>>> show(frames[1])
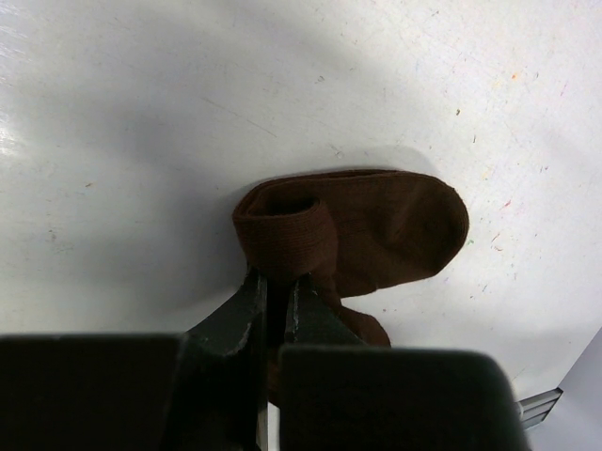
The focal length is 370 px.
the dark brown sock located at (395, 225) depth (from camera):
17.5 cm.
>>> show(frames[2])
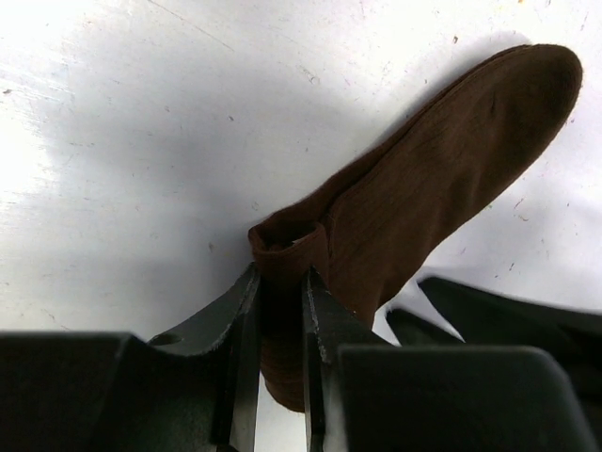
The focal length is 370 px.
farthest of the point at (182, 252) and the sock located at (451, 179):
The sock located at (451, 179).
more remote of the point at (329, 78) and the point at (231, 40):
The point at (329, 78).
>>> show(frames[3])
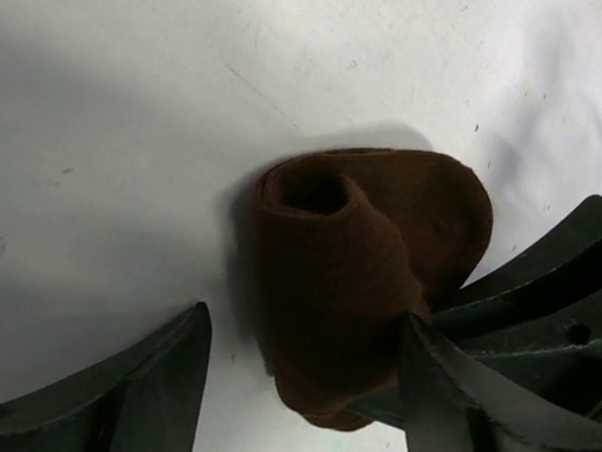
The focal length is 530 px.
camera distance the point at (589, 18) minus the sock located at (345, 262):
13.0 cm.
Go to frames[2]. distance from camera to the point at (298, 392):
16.0 cm.
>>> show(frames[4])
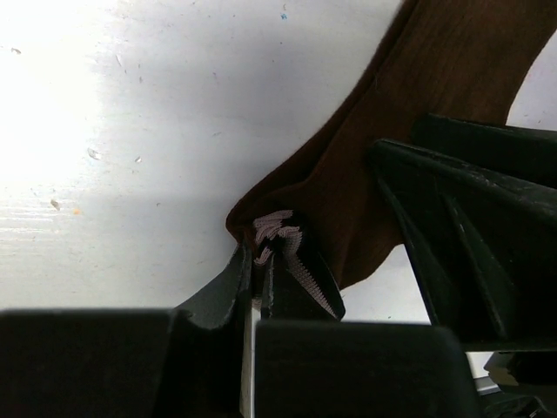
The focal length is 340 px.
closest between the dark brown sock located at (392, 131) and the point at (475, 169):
The point at (475, 169).
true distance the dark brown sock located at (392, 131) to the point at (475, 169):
5.1 cm.
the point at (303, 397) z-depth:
2.9 cm.
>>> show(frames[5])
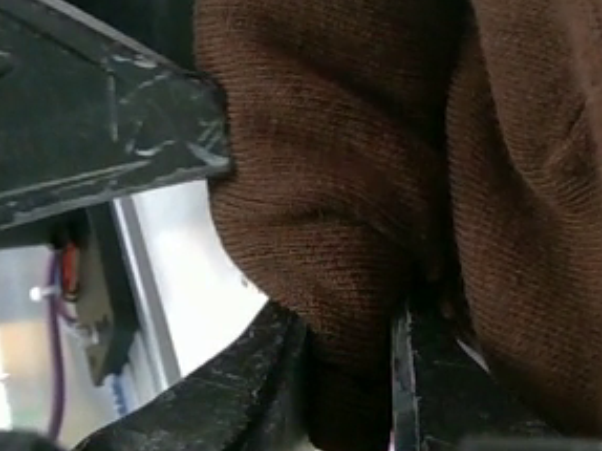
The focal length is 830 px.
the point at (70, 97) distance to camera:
12.8 cm.
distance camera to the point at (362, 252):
12.1 cm.
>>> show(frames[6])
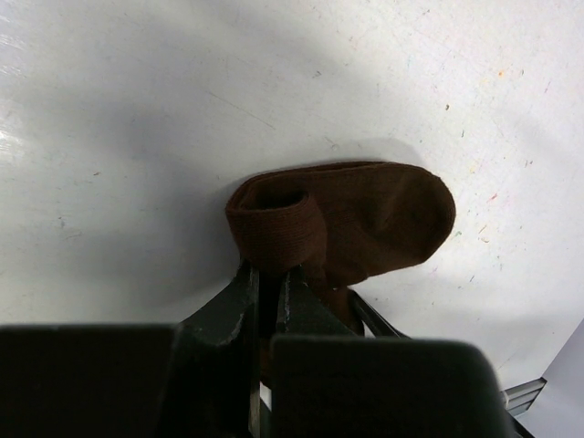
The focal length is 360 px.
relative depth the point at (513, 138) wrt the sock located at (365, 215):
6.8 cm.
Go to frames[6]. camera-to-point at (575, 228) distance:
38.1 cm.
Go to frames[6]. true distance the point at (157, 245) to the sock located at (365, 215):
9.4 cm.
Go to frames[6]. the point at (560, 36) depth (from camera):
21.6 cm.
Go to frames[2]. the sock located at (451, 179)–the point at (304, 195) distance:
7.9 cm.
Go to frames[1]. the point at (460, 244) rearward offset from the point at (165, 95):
7.7 cm.
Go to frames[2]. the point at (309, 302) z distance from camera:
10.2 cm.
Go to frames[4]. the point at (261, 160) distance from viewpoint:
14.2 cm.
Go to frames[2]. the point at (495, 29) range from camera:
17.8 cm.
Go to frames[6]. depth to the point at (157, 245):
14.2 cm.
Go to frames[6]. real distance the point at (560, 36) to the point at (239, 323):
26.1 cm.
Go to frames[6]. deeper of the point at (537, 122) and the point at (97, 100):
The point at (537, 122).
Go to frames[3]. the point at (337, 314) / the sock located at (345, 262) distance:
1.6 cm.
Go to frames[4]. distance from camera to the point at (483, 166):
13.9 cm.
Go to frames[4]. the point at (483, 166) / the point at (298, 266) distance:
8.8 cm.
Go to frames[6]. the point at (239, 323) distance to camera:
7.8 cm.
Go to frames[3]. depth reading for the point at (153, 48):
11.9 cm.
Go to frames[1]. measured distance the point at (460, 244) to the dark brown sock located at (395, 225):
4.5 cm.
